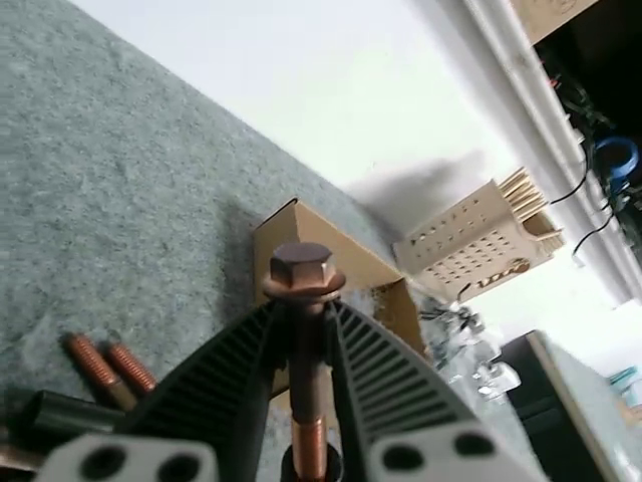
Estimate the distance between the camera and point column 209, row 131. Report lengths in inches. Just the number.
15.8
20 inches: is point column 25, row 58 farther than that from the camera?
no
Is point column 380, row 365 nearer the camera than point column 7, row 393 is?
yes
Tell me the distance between the camera and point column 555, row 460. Report lengths in inches. Just the number.
44.3
Quick one: depth of point column 34, row 280 (inches)? Just the number.
8.0
Depth to point column 303, row 275, please. Report lengths in inches. Just the number.
4.4
